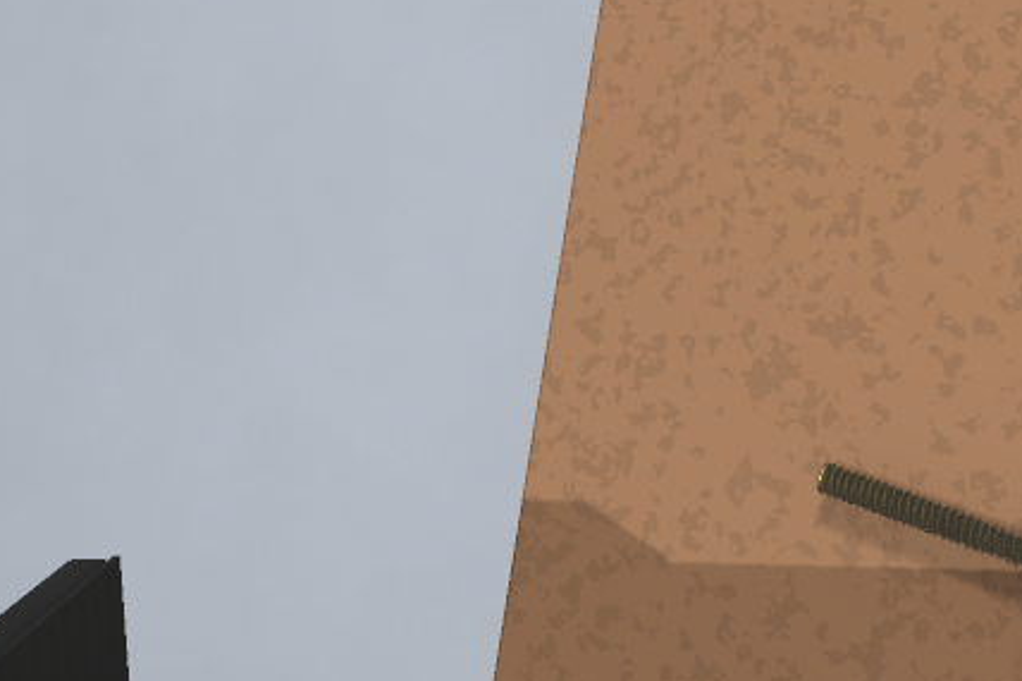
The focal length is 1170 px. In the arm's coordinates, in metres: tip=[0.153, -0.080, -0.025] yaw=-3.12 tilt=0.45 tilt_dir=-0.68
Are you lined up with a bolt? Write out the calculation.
Bolt: pixel (953, 526)
Where the gripper would land: (805, 564)
Offset right in the image ≈ 0.018 m
Offset up in the image ≈ 0.005 m
Image right, in the arm's axes = (cos(yaw), sin(yaw)) = (cos(-3.12), sin(-3.12)) = (-1.000, -0.022)
Image up, in the arm's axes = (-sin(yaw), cos(yaw)) = (0.022, -1.000)
Move = offset right · image right + offset up · image up = 0.018 · (-1.000, -0.022) + 0.005 · (0.022, -1.000) = (-0.018, -0.005) m
New position = tip + move = (0.153, -0.080) + (-0.018, -0.005) = (0.135, -0.085) m
Length of the move = √((-0.018)² + (-0.005)²) = 0.019 m
Lined up (within 0.02 m)? 0.019 < 0.02, so yes
